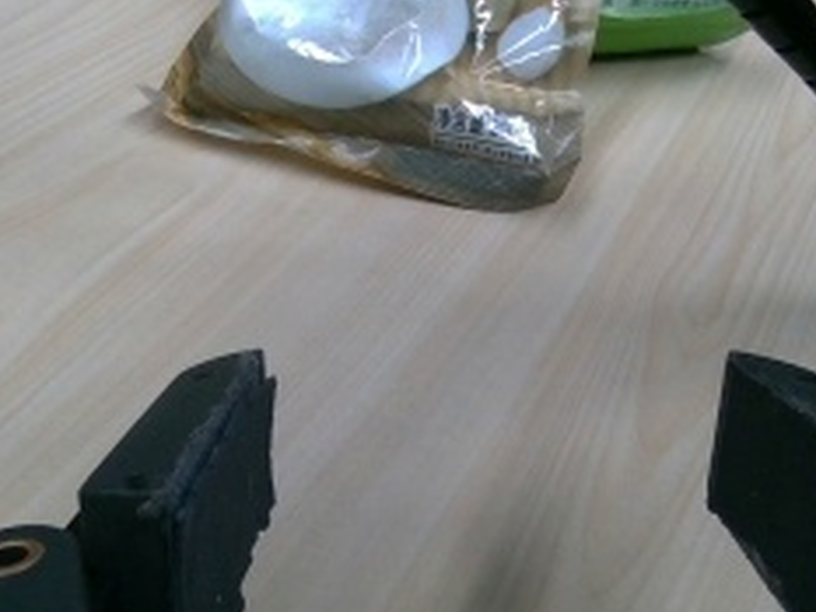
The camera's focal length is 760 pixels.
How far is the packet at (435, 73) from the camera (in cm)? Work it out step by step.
True size: about 13.9 cm
Opposite edges: (173, 73), (583, 73)
Apparent size = 583 - 173 = 410 px
Depth = focal length * true size / apparent size = 760 * 13.9 / 410 = 25.8 cm
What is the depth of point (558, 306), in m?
0.23
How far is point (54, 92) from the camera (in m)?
0.27
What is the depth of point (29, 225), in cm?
22.6
